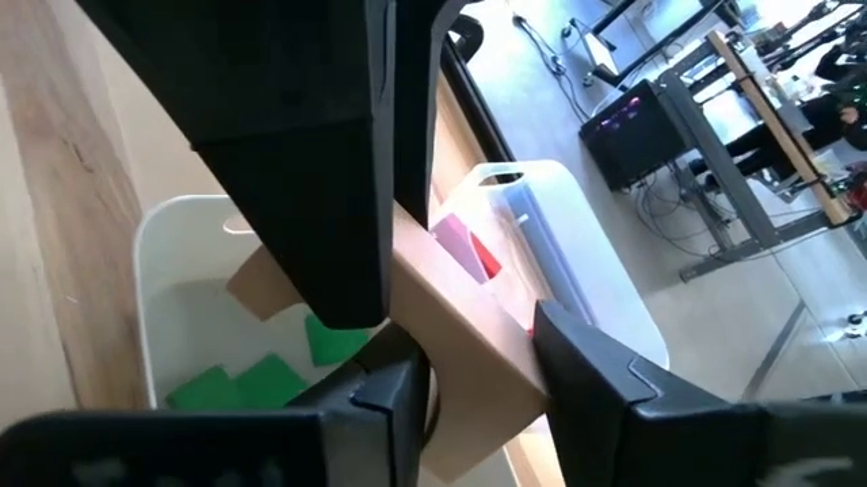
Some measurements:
[INFO] fingertip-to-stray wood block at (470, 337) distance: 2.2 centimeters
[INFO] jaw alignment to the green cube at (268, 384): 10.2 centimeters to the left; 9.4 centimeters down
[INFO] the green cube at (268, 384) forward offset from fingertips along the gripper's axis: 9.3 centimeters
